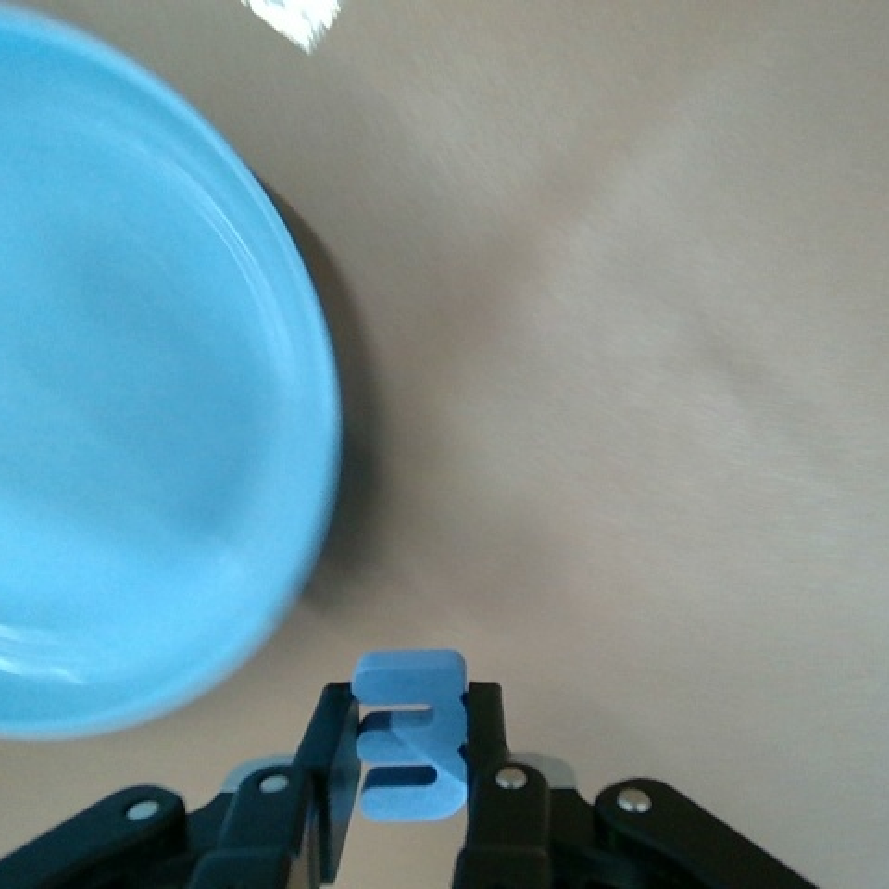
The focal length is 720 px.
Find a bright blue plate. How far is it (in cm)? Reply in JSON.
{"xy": [45, 371], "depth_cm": 21.3}
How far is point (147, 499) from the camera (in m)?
0.22
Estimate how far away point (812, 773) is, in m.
0.23
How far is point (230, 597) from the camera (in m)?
0.21
